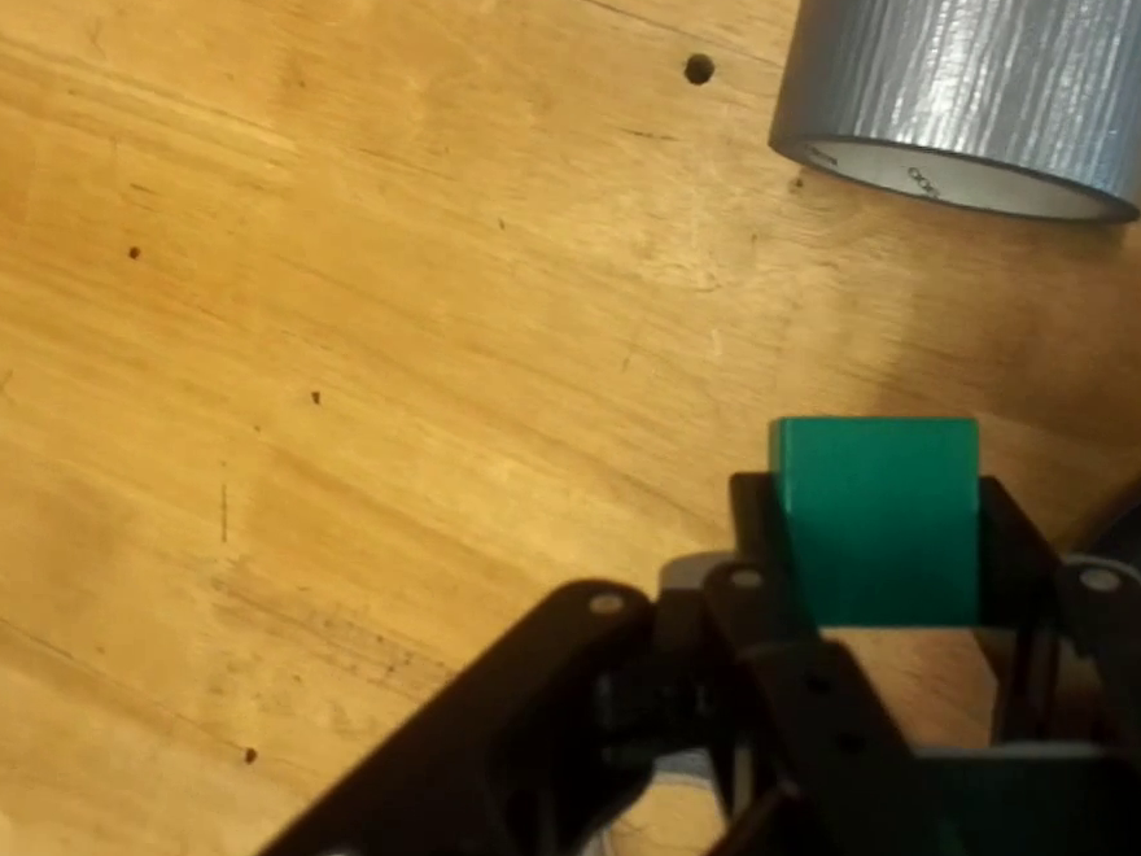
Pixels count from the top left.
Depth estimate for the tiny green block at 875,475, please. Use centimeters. The camera is 15.0 cm from the tiny green block at 875,475.
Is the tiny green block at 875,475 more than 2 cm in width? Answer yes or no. Yes.
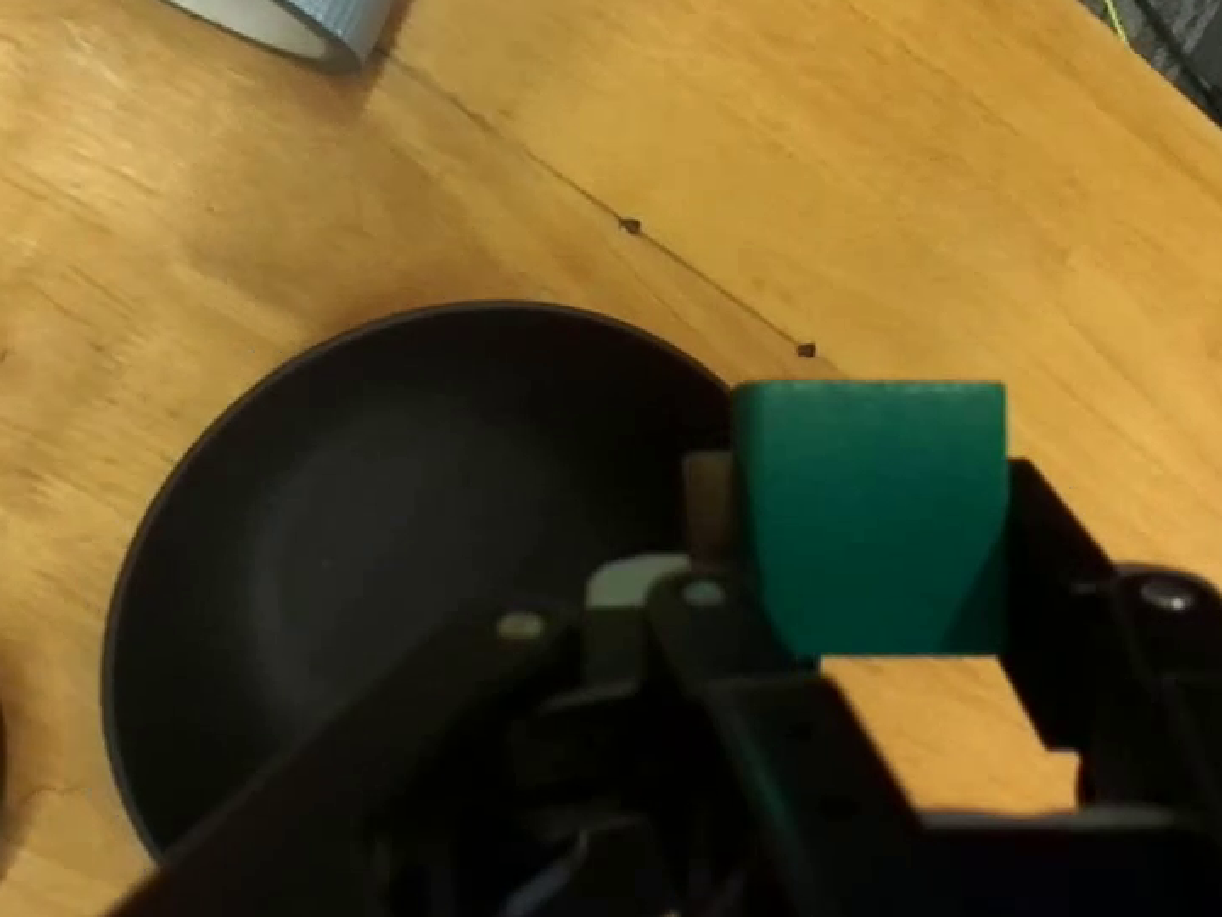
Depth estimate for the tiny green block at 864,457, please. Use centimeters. The camera is 15.0 cm from the tiny green block at 864,457.
